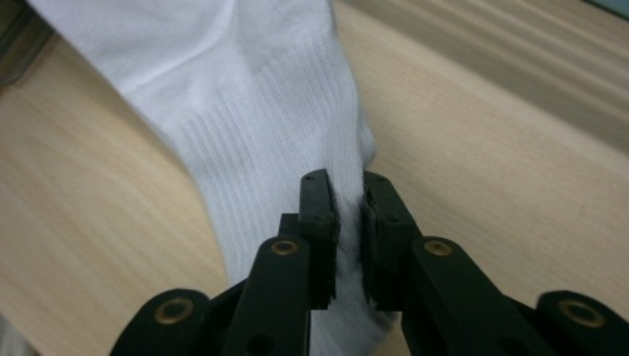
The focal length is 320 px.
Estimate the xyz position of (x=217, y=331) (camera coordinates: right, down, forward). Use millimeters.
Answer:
(-18, 29, 60)

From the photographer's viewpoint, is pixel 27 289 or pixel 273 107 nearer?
pixel 273 107

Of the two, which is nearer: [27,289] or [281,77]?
[281,77]

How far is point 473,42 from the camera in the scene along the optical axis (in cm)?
12.9

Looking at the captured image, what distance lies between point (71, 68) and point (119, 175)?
6.1 cm

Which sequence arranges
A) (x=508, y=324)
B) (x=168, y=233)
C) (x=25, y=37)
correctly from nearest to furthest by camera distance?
(x=508, y=324) → (x=168, y=233) → (x=25, y=37)

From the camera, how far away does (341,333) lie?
0.093 metres

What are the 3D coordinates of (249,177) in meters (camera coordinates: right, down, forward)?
(-0.022, 0.000, 0.113)

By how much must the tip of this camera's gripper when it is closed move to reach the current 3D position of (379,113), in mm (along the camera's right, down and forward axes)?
(17, -32, 18)

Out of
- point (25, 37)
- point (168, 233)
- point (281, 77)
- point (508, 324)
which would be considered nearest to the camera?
point (508, 324)

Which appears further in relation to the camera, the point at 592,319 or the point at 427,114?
the point at 427,114

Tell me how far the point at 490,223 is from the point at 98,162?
0.167m

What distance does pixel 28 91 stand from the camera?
15.7cm

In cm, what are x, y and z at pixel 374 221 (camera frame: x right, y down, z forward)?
(1.5, 1.1, 7.8)

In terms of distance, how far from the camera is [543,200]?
0.383 ft

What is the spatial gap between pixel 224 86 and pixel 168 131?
0.026 metres

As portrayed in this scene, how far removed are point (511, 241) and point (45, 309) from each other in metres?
0.193

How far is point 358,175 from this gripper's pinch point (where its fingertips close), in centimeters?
2.0

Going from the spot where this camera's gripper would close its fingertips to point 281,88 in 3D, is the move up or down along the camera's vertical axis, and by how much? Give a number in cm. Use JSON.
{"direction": "up", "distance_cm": 3.8}

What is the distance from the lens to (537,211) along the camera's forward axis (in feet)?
0.382

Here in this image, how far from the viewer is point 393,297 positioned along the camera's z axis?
3.01 inches

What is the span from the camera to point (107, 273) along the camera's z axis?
0.137m

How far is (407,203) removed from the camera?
124 mm

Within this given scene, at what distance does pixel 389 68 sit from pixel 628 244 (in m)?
0.105

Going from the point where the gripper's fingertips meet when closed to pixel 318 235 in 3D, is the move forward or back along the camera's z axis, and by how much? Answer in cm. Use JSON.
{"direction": "back", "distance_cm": 3.6}

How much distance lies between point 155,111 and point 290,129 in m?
0.052

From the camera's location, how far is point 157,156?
14.2 cm
